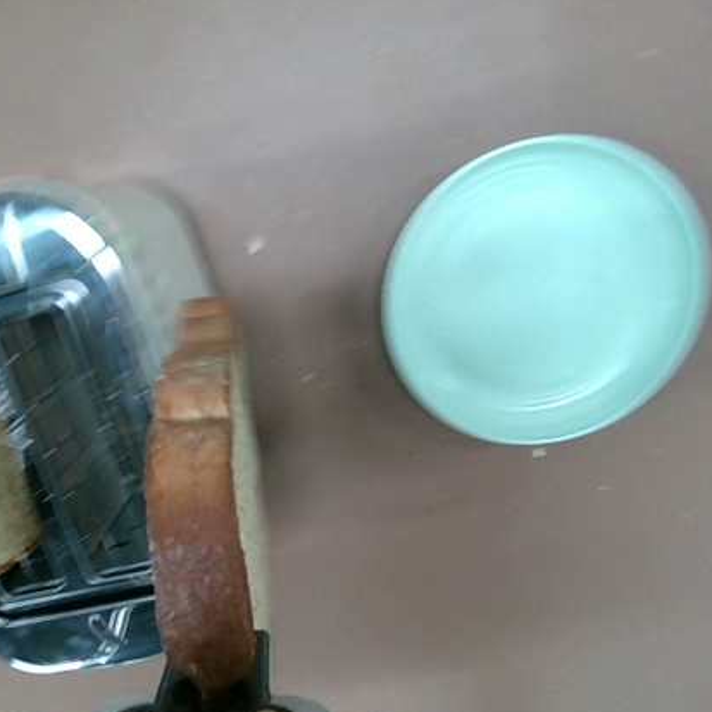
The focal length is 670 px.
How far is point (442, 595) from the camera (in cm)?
54.0
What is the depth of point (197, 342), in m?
0.155
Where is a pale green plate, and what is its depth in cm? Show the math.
Pixel: (545, 285)
Edge pixels: (386, 343), (706, 236)
Size in pixels = sqrt((706 - 386)^2 + (343 - 236)^2) = 337 px
Real size ≈ 20.7 cm
Distance = focal length * real size / size in pixels = 670 * 20.7 / 337 = 41.2 cm
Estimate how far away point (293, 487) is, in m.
0.519
